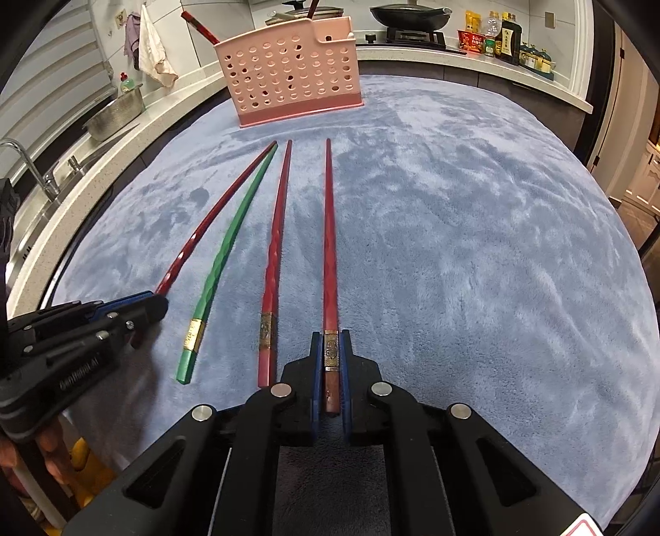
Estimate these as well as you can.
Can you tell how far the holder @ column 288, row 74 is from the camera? 0.255 meters
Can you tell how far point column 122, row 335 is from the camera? 0.105 meters
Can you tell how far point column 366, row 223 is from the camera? 0.165 meters
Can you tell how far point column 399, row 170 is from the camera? 0.193 meters
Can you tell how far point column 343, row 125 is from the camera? 0.252 meters
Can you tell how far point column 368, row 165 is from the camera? 0.202 meters
